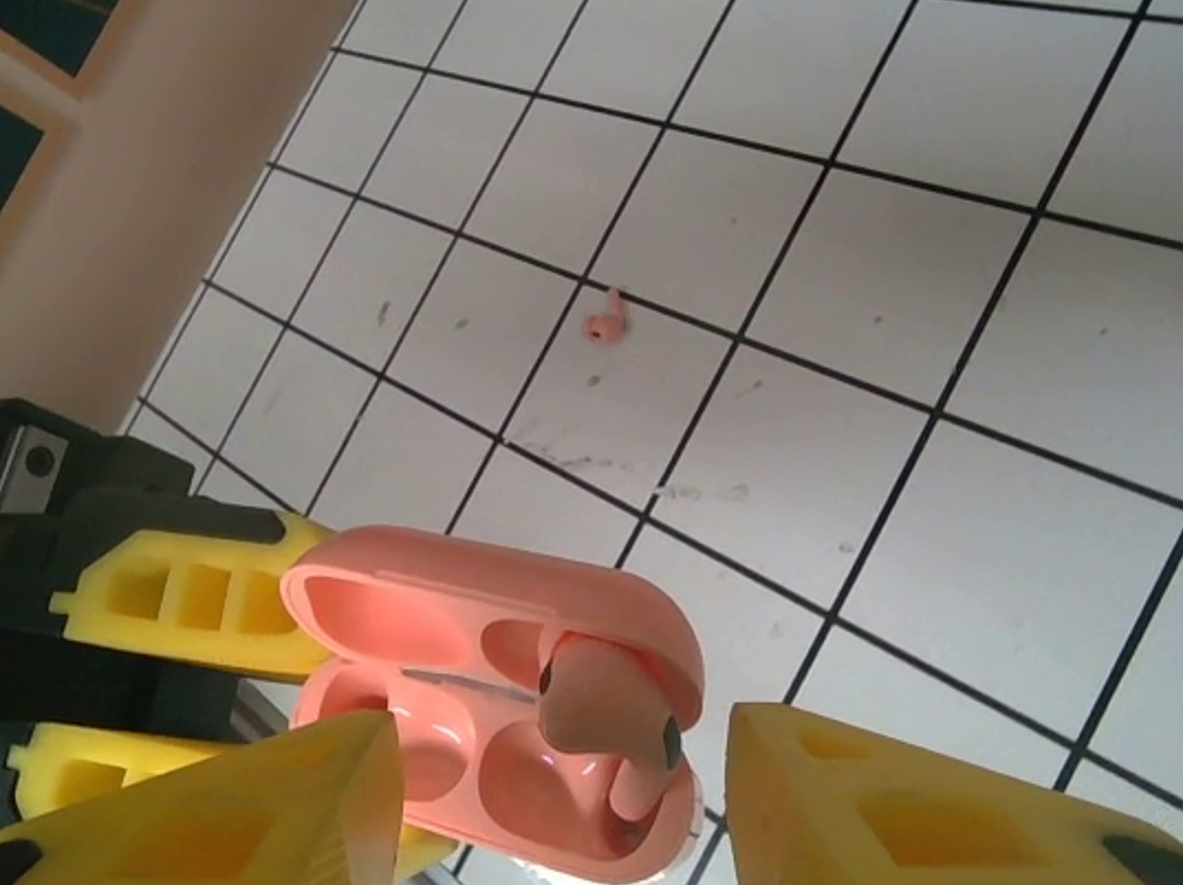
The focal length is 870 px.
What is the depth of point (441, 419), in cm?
50.5
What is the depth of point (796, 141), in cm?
44.7
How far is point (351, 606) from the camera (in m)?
0.127
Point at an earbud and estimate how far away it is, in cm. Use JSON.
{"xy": [600, 701], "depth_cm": 11.0}
